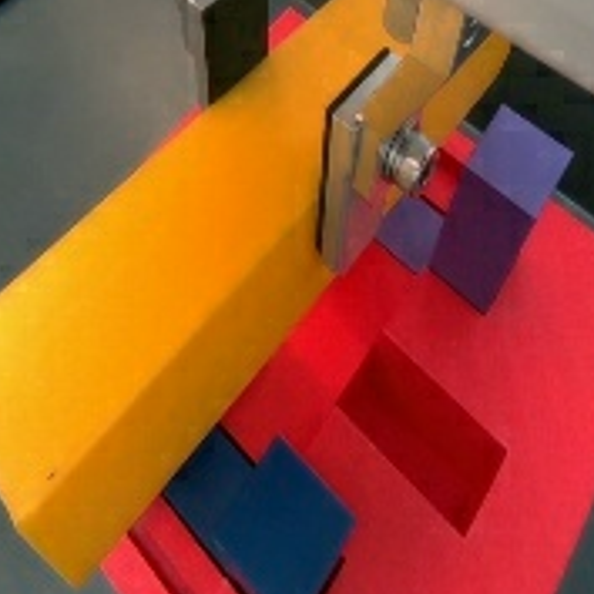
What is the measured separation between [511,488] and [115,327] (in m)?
0.168

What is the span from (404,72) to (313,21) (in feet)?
0.186

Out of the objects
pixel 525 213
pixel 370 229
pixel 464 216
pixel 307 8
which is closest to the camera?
pixel 370 229

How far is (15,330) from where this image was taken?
0.339ft

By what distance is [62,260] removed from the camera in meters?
0.112

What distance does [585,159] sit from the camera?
1.026 ft

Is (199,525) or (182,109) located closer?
(199,525)

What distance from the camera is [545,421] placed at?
0.221 m

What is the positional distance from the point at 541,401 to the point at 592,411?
0.020 meters

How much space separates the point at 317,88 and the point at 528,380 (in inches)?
5.65

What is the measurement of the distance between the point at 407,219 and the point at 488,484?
102 mm

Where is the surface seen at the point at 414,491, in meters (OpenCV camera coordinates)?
(0.046, 0.057, 0.209)

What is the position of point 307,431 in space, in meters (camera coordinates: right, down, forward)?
(0.004, 0.043, 0.226)

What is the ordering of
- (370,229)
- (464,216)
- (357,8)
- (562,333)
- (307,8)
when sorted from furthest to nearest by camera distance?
(307,8) > (562,333) > (464,216) > (357,8) > (370,229)

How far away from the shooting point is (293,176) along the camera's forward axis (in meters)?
0.127

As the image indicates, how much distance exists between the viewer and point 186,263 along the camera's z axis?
11.4 centimetres

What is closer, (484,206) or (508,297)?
(484,206)

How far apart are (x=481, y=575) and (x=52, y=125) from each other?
12.54 inches

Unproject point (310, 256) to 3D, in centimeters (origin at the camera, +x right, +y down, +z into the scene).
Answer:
(0.3, -0.8, 13.4)

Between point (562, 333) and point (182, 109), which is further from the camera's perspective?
point (182, 109)

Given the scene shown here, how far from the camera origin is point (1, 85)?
0.353 meters

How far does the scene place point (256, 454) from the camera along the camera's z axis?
0.222 metres

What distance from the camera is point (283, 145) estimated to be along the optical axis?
0.131 metres
